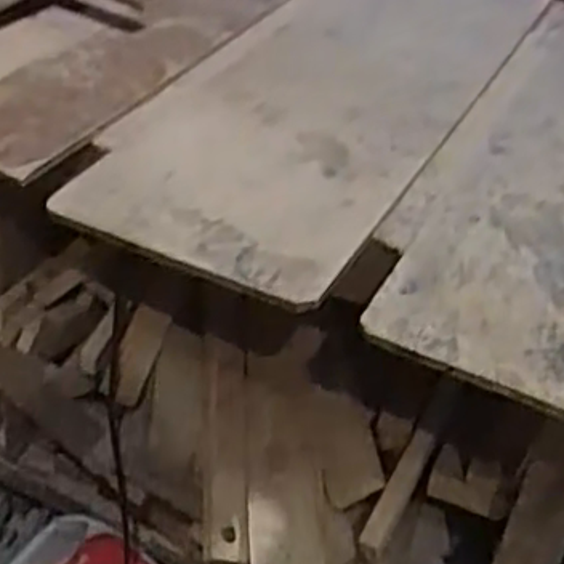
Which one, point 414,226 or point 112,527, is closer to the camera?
point 414,226

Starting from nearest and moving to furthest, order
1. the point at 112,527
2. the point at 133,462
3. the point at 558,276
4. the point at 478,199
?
1. the point at 558,276
2. the point at 478,199
3. the point at 133,462
4. the point at 112,527

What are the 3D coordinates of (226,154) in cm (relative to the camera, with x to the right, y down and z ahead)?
(-6.1, -14.1, 110.5)

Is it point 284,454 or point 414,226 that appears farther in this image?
point 284,454

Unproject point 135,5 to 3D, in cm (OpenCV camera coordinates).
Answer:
(-21.0, -39.7, 142.1)

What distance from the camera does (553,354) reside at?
0.892 meters

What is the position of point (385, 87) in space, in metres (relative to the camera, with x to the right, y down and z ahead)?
(0.136, -0.256, 1.323)

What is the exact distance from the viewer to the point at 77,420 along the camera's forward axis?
1328mm

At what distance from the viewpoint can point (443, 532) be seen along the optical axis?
141.7 centimetres

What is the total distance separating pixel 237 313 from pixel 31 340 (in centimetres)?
28.6

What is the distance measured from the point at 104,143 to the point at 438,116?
425mm

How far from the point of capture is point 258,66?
52.23 inches

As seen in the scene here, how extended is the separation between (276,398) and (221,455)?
0.332ft

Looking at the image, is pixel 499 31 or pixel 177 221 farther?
pixel 499 31

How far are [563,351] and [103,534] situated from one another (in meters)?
0.781

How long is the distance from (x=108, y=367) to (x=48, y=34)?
48.7cm

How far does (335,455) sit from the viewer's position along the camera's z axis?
121.9 centimetres

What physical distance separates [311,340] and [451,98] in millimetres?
368

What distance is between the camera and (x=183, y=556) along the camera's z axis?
1.454m

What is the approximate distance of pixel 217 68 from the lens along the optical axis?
1.330 metres

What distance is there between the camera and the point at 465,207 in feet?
3.540

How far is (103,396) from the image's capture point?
1.290 meters

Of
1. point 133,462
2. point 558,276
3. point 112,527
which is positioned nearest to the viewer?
point 558,276
